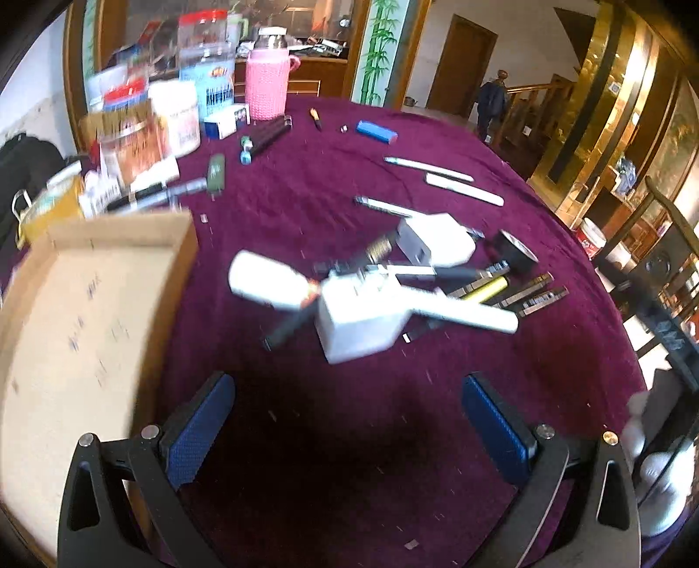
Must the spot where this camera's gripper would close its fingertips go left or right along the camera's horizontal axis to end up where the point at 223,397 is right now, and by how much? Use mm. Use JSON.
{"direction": "left", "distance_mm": 51}

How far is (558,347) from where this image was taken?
199mm

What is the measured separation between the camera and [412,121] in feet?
1.742

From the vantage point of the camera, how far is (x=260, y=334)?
0.543 feet

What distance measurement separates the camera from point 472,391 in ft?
0.320

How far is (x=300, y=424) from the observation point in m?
0.136

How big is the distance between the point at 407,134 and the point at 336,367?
483 millimetres

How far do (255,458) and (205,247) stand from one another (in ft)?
0.552

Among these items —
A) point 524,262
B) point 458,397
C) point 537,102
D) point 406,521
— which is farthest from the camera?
point 537,102

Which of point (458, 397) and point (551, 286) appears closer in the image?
point (458, 397)

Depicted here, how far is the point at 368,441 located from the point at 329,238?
0.537 ft

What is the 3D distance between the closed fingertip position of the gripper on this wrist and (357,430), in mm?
44

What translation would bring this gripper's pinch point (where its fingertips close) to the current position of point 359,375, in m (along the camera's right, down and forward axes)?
(0.008, 0.016, 0.030)

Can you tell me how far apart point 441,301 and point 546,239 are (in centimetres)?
28.8

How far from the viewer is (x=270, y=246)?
21.3 centimetres

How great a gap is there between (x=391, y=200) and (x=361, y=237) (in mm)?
81

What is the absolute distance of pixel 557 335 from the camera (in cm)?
20.8

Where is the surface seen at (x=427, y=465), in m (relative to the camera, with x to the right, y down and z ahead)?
(0.047, 0.101, 0.131)

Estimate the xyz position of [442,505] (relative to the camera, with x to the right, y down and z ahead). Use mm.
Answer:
(56, 124, 115)

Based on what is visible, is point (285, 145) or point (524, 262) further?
point (285, 145)

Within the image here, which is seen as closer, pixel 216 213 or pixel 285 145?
pixel 216 213

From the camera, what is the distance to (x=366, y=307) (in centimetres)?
13.3

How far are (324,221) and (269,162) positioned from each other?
0.456ft

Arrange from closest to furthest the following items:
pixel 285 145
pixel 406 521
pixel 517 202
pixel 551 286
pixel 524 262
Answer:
pixel 406 521 → pixel 524 262 → pixel 551 286 → pixel 285 145 → pixel 517 202

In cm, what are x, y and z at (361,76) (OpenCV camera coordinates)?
(7.0, -106.2, 99.4)

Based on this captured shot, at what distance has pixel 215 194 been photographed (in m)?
0.246

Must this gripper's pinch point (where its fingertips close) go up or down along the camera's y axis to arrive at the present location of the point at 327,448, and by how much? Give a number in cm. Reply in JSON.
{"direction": "down", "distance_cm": 5.1}
